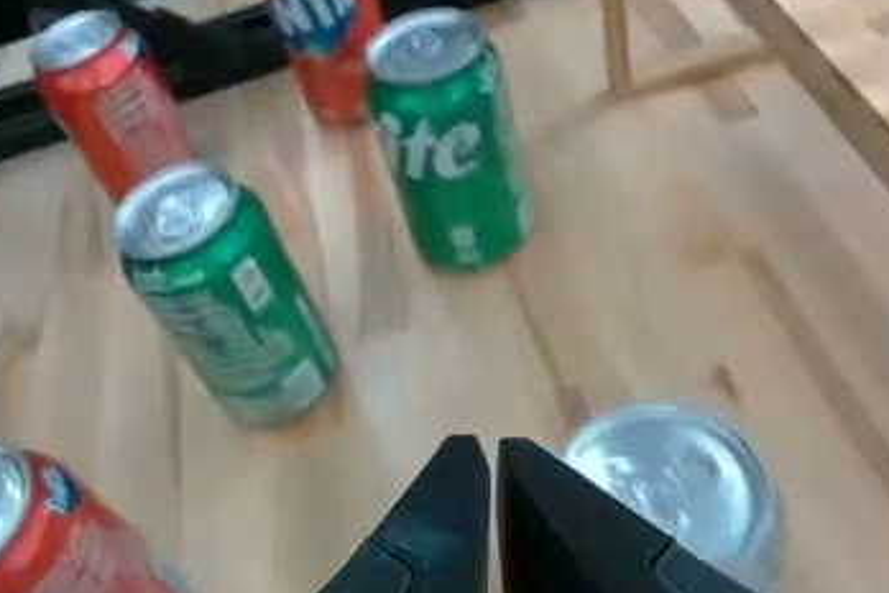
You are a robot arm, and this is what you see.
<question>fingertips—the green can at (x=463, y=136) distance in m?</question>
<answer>0.283</answer>
